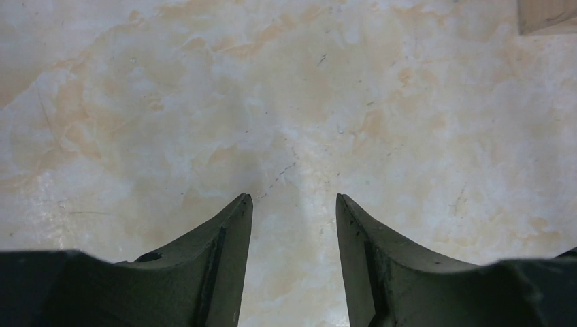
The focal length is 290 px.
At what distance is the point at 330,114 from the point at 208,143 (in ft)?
0.290

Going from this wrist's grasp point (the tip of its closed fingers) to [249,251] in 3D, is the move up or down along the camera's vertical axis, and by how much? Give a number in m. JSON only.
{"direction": "down", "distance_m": 0.041}

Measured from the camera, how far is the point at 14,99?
0.154m

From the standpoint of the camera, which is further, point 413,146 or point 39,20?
point 413,146

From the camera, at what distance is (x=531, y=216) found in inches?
11.43

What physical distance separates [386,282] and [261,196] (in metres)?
0.142

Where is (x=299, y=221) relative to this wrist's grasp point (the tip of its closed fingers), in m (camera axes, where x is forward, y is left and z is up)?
(0.061, -0.004, -0.022)

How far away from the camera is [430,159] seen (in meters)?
0.246

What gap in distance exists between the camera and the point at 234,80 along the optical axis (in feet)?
0.627

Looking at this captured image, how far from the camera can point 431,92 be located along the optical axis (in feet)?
0.797

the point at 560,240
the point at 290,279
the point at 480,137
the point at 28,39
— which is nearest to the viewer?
the point at 28,39

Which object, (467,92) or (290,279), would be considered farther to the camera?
(467,92)

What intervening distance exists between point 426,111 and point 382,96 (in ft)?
0.146

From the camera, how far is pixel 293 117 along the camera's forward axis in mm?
205

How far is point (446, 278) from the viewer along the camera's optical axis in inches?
1.66

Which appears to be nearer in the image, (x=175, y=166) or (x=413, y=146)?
(x=175, y=166)

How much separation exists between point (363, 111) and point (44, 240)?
217mm

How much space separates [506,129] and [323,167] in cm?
19.1

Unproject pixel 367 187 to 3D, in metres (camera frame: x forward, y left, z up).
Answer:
(0.227, -0.057, -0.019)

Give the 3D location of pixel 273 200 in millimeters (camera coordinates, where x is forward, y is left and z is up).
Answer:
(203, 13, -26)

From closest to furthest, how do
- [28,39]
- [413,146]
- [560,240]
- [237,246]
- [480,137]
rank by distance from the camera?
[237,246], [28,39], [413,146], [480,137], [560,240]

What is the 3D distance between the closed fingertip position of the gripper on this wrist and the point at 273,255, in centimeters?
7.3

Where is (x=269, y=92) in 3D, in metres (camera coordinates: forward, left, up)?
(0.199, 0.016, 0.048)

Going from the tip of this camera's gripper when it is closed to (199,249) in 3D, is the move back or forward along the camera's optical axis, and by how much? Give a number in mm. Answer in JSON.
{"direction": "back", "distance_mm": 71}

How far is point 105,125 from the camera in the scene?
168 millimetres

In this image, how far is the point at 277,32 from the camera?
0.653 ft

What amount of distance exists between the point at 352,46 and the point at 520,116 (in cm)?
19.0
